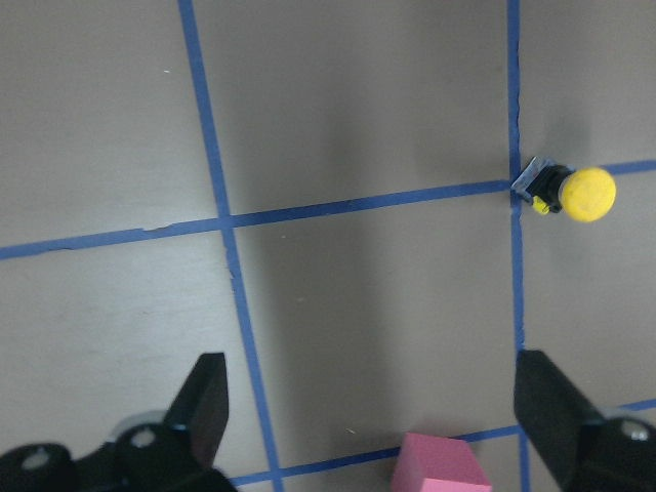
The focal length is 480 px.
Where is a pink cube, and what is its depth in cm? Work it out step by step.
Location: (434, 463)
Endpoints: (398, 462), (477, 462)
Size in pixels = 477 - 398 = 79 px
True size ≈ 6.7 cm
Depth = focal length · true size / size in pixels = 480 · 6.7 / 79 = 40.7 cm
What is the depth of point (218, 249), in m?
0.363
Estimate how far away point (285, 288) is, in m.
0.378
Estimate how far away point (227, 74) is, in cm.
33.3
